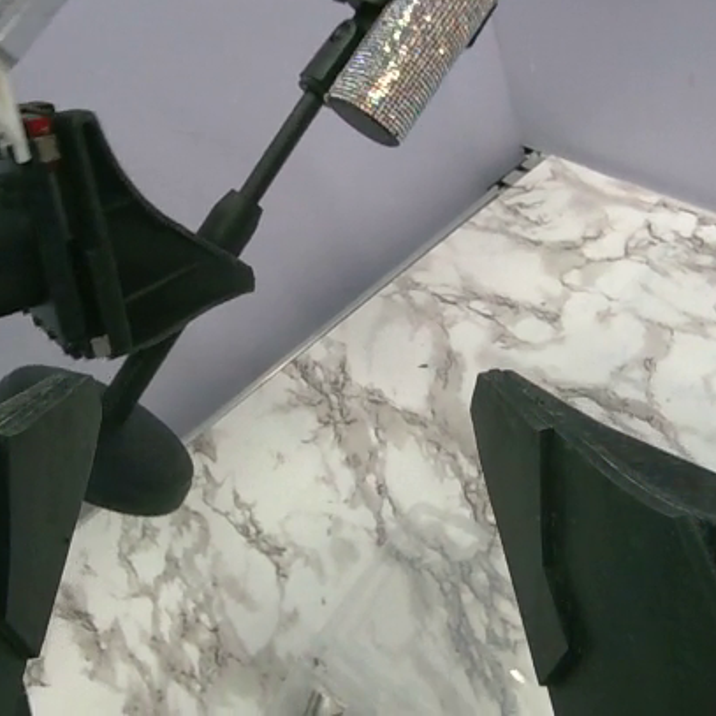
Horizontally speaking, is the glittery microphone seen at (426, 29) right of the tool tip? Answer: Yes
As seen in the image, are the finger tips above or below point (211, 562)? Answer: Above
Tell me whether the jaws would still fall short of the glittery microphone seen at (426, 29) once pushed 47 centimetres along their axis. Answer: No
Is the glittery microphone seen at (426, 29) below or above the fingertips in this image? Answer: Above
